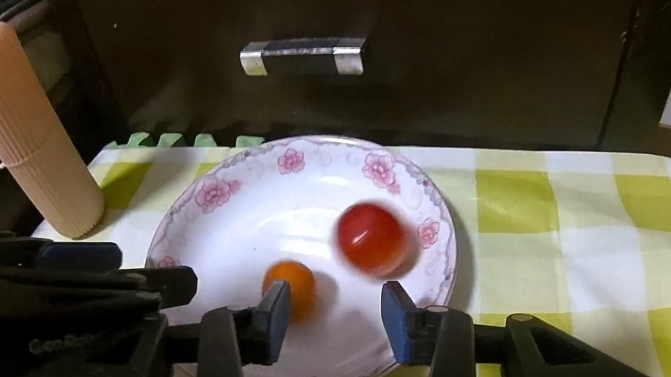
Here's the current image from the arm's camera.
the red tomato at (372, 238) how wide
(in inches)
1.7
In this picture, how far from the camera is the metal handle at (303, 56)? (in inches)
10.0
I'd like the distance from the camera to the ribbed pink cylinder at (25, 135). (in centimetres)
21.1
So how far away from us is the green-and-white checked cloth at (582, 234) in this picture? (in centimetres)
21.7
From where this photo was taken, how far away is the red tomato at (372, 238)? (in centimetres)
21.0
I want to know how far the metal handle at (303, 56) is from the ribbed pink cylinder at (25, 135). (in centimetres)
21.0
